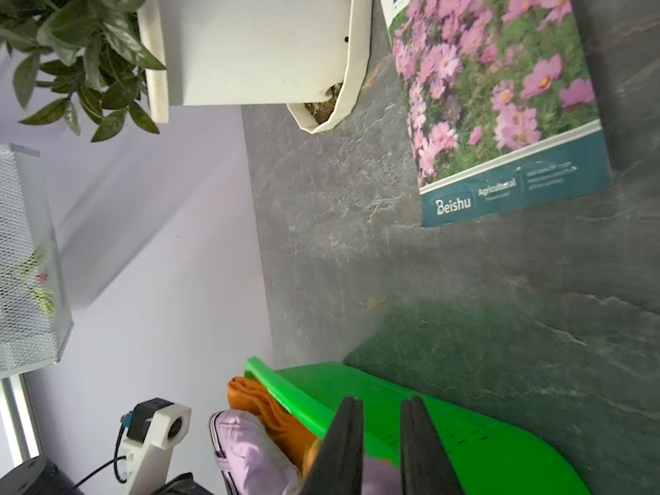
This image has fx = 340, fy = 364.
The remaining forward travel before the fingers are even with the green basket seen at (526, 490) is 21 mm.
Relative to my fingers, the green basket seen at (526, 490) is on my right.
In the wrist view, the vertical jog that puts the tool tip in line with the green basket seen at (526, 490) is 70 mm down.
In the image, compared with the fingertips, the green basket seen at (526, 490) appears lower.
